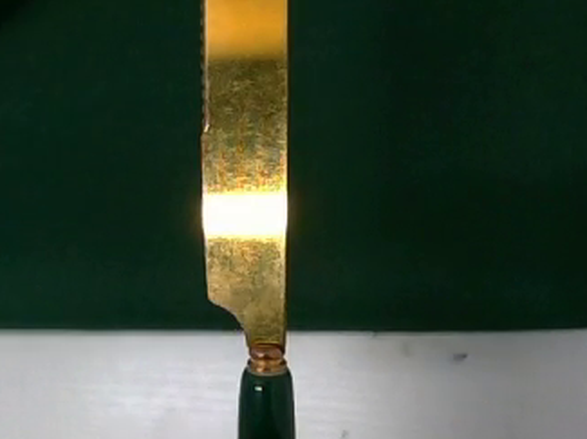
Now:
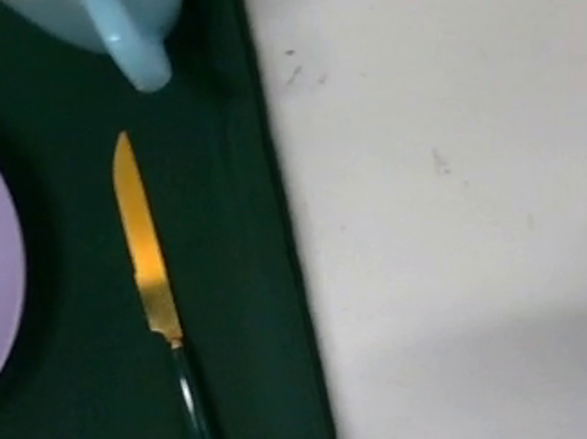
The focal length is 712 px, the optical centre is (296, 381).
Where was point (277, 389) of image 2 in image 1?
[543, 88]
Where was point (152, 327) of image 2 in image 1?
out of view
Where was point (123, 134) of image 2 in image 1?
out of view
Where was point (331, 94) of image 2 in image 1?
out of view
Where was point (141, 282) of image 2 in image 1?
out of view
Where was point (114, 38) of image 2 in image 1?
out of view
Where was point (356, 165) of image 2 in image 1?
out of view
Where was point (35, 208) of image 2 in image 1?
out of view
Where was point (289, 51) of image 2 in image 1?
out of view
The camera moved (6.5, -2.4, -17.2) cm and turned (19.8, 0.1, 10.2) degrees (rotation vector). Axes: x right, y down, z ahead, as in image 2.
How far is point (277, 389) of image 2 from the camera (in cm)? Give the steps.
In image 1: (543, 88)
Lens distortion: small
Without the rotation = (543, 88) rotated by (-19.8, -0.1, -10.2) degrees = (491, 313)
Parallax in x = 491 - 277 = 214 px
Pixels from centre = 491 - 296 = 195 px
Depth = (focal length · move right - pixels from centre · move ahead) / parallax = (712 · 6.5 - 195 · (-17.2)) / 214 = (4628 - (-3354)) / 214 = 7982 / 214 = 37.3 cm
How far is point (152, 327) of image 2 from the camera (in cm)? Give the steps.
In image 1: out of view, so can't triangulate
Depth by eye ≈ 37.7 cm
